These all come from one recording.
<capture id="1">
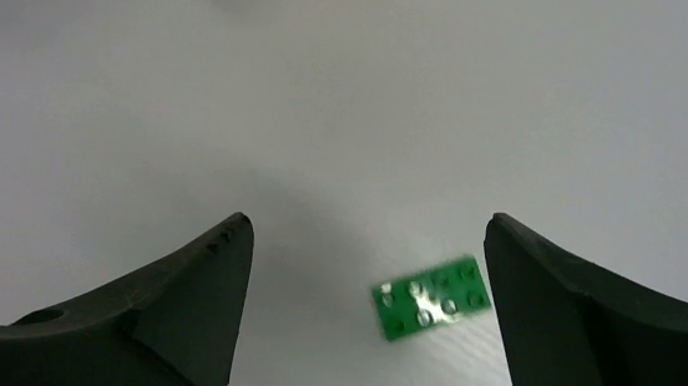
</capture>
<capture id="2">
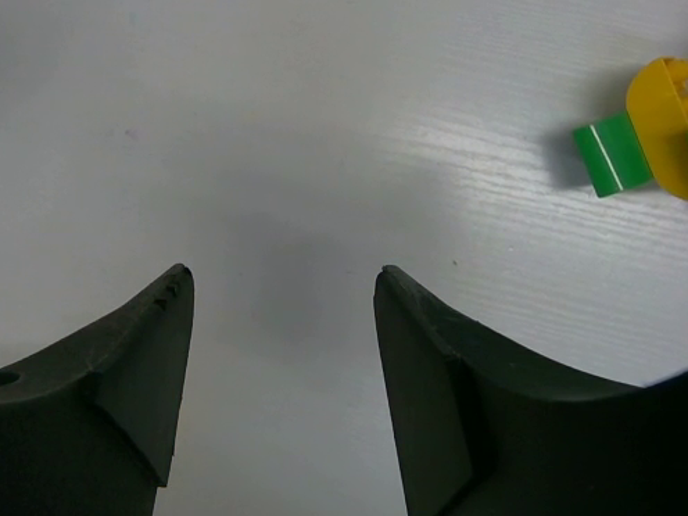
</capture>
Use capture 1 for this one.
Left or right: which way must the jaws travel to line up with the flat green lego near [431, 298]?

Right

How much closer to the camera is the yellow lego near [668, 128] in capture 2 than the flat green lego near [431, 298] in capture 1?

6.1 cm

